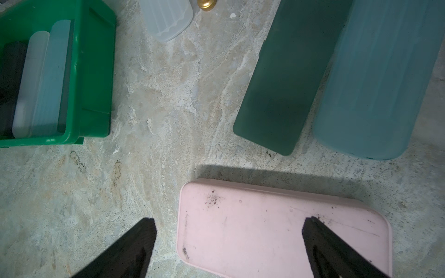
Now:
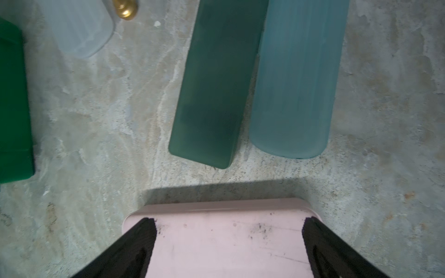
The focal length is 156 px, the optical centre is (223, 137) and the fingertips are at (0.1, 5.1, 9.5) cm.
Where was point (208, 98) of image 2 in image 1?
[278, 86]
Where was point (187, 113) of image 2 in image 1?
[255, 99]
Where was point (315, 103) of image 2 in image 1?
[396, 105]
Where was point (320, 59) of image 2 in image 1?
[409, 60]
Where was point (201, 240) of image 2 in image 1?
[254, 218]
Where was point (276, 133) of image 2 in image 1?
[345, 130]
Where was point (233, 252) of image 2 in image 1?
[286, 236]
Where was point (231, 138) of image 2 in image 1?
[297, 128]
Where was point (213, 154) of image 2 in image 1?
[276, 140]
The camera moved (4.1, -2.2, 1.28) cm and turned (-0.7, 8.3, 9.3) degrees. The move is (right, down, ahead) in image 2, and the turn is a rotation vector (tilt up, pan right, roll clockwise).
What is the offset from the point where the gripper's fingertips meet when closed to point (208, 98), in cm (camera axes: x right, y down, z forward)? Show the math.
In image 1: (278, 86)
Lens distortion: small
With the camera's turn undone = (278, 86) rotated by (0.7, -8.3, -9.3) degrees = (245, 80)
Disparity in x = 245 - 208 = 37 px
Pixels from centre = 245 - 223 = 22 px
Depth = (focal length * move right - pixels from centre * move ahead) / disparity = (156 * 4.1 - 22 * 1.28) / 37 = (639.6 - 28.16) / 37 = 611.44 / 37 = 16.5 cm
Right of the camera ~ -1.6 cm
Down from the camera ~ -3.9 cm
Offset = (right, down, depth) - fingertips = (-1.6, -3.9, 16.5) - (0.1, 5.1, 9.5) = (-1.7, -9.0, 7.0) cm
Between the fingers? no
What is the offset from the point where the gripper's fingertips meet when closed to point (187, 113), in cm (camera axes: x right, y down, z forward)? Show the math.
In image 1: (255, 99)
Lens distortion: small
With the camera's turn undone = (255, 99) rotated by (0.7, -8.3, -9.3) degrees = (226, 95)
Disparity in x = 226 - 187 = 39 px
Pixels from centre = 226 - 223 = 3 px
Depth = (focal length * move right - pixels from centre * move ahead) / disparity = (156 * 4.1 - 3 * 1.28) / 39 = (639.6 - 3.84) / 39 = 635.76 / 39 = 16.3 cm
Right of the camera = (x - centre x) * depth / focal length = (187 - 223) * 16.3 / 156 = -3.8 cm
Down from the camera = (y - centre y) * depth / focal length = (113 - 137) * 16.3 / 156 = -2.5 cm
Offset = (right, down, depth) - fingertips = (-3.8, -2.5, 16.3) - (0.1, 5.1, 9.5) = (-3.9, -7.6, 6.8) cm
Between the fingers? no
